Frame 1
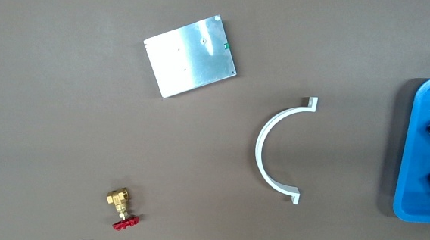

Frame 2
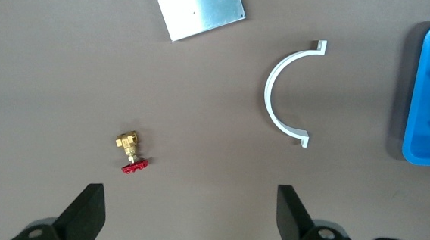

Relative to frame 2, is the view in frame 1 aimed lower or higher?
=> higher
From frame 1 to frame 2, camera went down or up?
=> down
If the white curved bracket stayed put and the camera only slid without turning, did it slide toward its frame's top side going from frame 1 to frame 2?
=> no
